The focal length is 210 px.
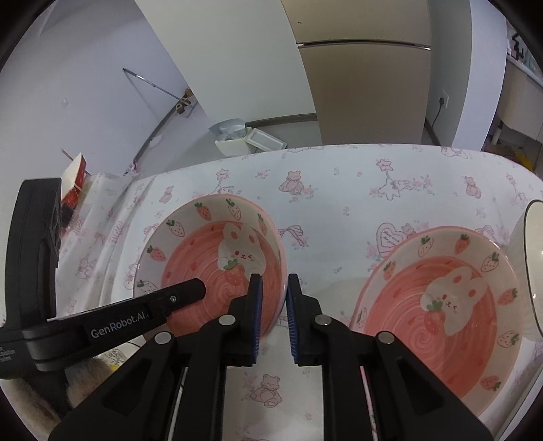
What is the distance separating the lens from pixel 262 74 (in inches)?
43.79

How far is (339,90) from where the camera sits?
0.678m

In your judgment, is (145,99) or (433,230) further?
(145,99)

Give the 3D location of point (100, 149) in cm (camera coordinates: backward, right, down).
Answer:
(-159.5, -185.0, -83.6)

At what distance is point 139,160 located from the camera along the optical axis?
2.015 meters

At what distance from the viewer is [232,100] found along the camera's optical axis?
4.392 ft

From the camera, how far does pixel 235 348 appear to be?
0.068 m

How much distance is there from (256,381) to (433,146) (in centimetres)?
30.5

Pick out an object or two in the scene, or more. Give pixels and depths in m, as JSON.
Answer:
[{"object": "white bin", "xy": [237, 139], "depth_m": 1.237}]

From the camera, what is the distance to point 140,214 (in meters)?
0.278

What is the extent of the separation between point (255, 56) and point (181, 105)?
6.152 feet

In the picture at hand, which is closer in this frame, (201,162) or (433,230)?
(433,230)

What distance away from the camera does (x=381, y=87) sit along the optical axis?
602 mm

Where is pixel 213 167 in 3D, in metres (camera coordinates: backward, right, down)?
(-0.268, -0.076, -0.081)

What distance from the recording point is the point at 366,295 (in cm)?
9.2

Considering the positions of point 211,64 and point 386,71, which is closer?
point 386,71

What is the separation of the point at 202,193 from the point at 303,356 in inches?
8.92

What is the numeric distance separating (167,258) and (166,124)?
111.00 inches
